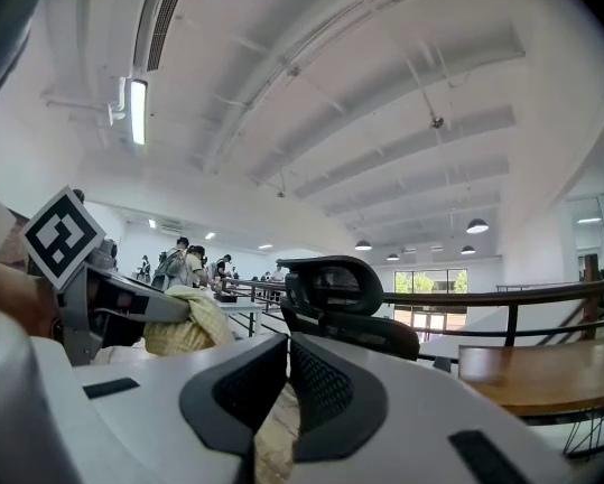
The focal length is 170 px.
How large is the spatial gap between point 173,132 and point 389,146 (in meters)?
4.014

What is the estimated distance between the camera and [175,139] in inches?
99.11

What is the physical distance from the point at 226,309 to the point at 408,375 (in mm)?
1898

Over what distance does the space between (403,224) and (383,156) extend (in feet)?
8.606

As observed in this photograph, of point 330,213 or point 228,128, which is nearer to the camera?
point 228,128

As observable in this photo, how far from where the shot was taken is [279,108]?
2.227m

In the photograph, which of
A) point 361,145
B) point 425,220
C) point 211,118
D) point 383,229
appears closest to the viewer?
point 211,118

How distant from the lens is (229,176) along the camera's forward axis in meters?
3.878

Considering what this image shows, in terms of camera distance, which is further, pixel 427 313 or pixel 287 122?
pixel 427 313

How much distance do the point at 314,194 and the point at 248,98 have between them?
278.9 cm

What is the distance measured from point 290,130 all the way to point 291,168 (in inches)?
39.36

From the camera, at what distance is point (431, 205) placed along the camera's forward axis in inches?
154.89

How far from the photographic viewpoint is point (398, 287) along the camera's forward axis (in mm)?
5565

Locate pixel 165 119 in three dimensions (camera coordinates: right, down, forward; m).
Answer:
(-2.302, -2.157, 2.054)

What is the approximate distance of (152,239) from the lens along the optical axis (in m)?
4.008

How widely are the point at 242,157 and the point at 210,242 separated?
8.811 ft

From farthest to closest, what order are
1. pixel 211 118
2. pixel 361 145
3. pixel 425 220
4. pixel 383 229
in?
pixel 383 229
pixel 425 220
pixel 361 145
pixel 211 118

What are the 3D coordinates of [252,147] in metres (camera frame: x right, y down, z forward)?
(-0.938, -1.853, 3.000)

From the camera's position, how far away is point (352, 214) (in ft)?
16.151

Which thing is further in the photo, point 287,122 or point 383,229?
point 383,229

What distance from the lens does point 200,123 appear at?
7.593ft

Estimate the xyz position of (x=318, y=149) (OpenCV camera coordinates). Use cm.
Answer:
(33.5, -179.7, 308.6)

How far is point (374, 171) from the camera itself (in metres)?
3.453
